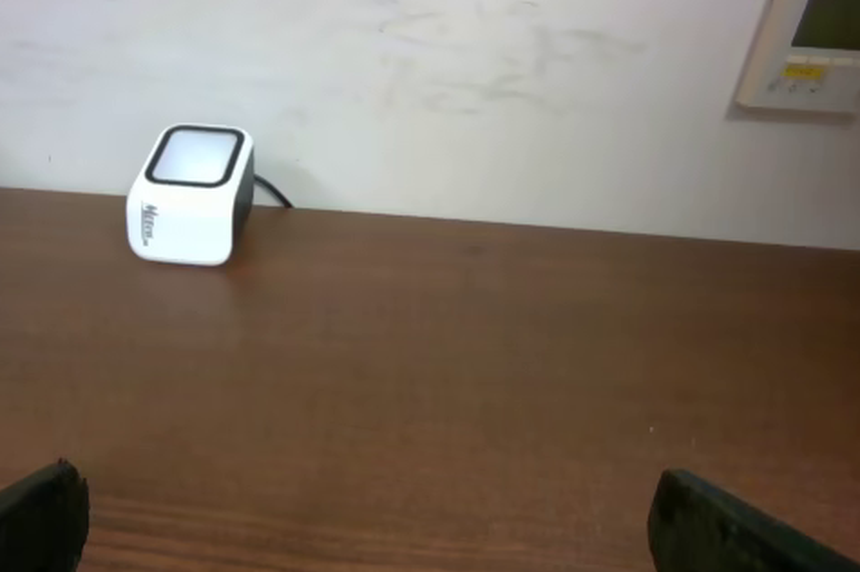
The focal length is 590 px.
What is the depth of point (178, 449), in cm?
32.4
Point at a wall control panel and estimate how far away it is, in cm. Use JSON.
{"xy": [846, 33], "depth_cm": 54.7}
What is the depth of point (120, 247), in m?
0.529
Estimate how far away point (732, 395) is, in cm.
39.7
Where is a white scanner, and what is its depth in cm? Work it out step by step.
Pixel: (192, 192)
Edge pixels: (131, 249), (254, 147)
Apparent size = √((254 − 131)² + (249 − 147)²) = 160 px
Physical size ≈ 14.1 cm
Depth = focal length × physical size / apparent size = 590 × 14.1 / 160 = 52.0 cm
